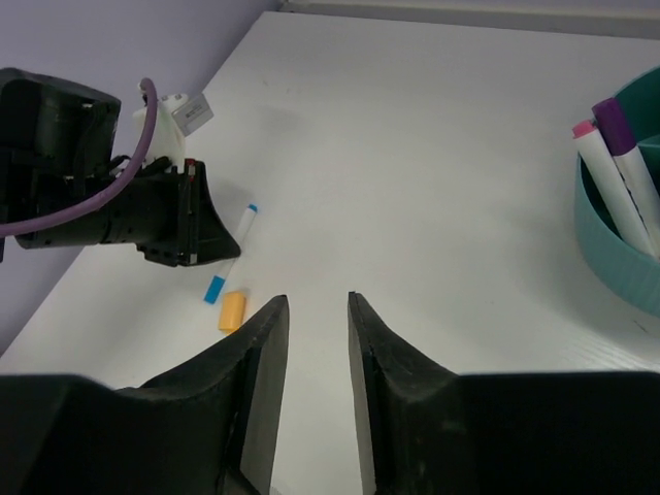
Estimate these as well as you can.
Is the round teal plastic organiser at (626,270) right of the gripper or left of it? Use a full sentence.
Compared with the jaws, the round teal plastic organiser is off to the right.
Are my fingertips within 40 cm of the purple cap? Yes or no?
yes
Measured only along the gripper's pointing direction, how far away from the fingertips is the round teal plastic organiser in centimeters? Use a full sentence.
Looking down the gripper's axis, the fingertips are behind the round teal plastic organiser by 5.4 cm.
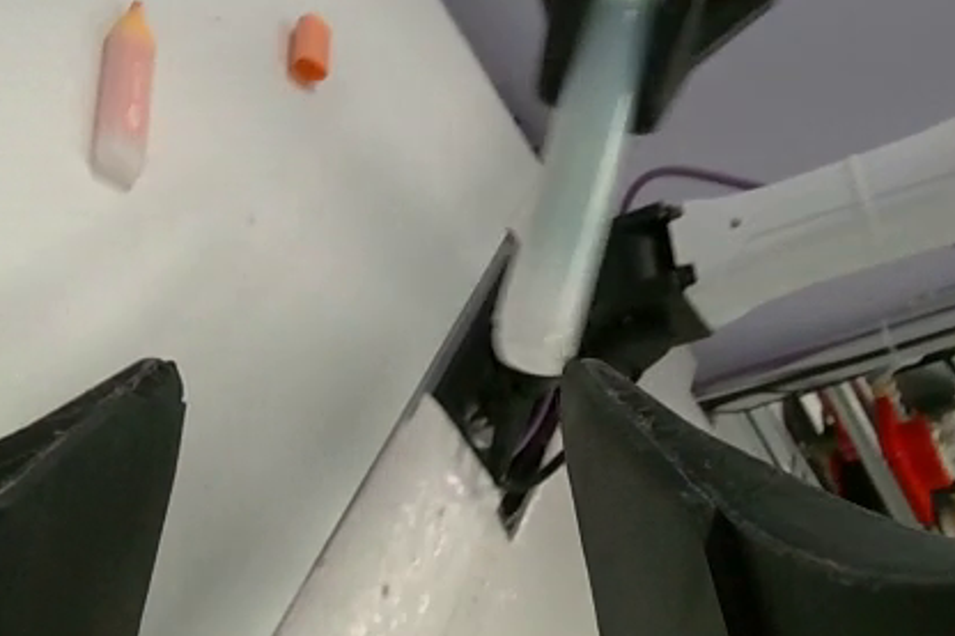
Is the orange cap at (313,35) right of the gripper or left of it? Use a full sentence.
Compared with the jaws, the orange cap at (313,35) is off to the left.
Are my fingertips within 20 cm of the orange highlighter at (118,136)? Yes or no?
no
Measured only along the gripper's pointing direction, how far away from the fingertips is the orange cap at (313,35) in centimeters? Use a full sentence.
Looking down the gripper's axis, the fingertips are behind the orange cap at (313,35) by 38.6 cm.
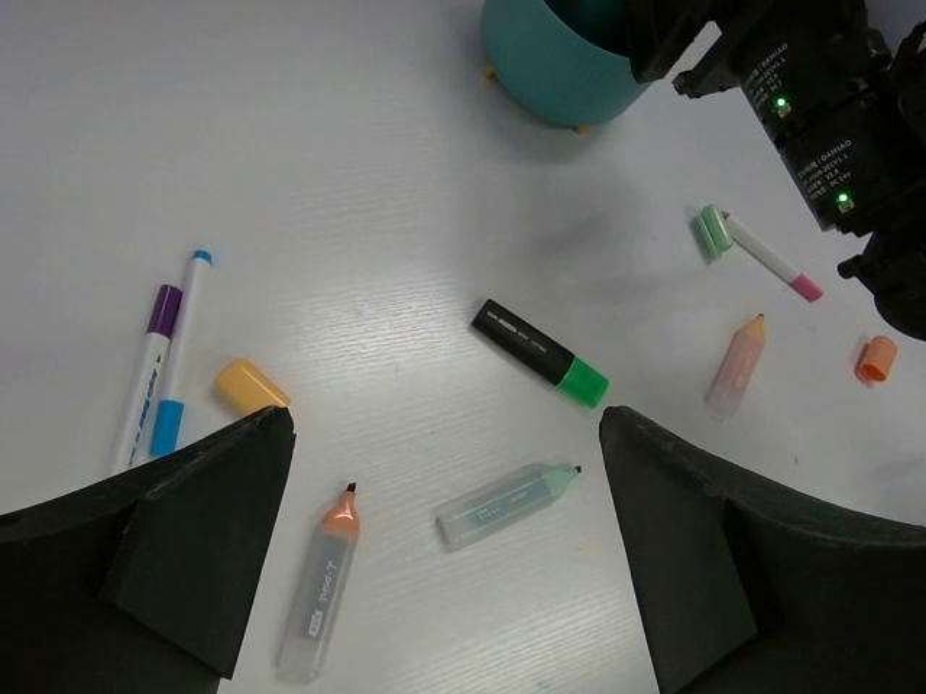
Is the purple-and-white pen right of the gripper or left of it? Use a full sentence.
Compared with the jaws, the purple-and-white pen is off to the left.
Measured only along the gripper's pointing direction, how far away from the fingertips is the purple-and-white pen in centimeters? Use a full sentence.
Looking down the gripper's axis, the fingertips are behind the purple-and-white pen by 10.7 cm.
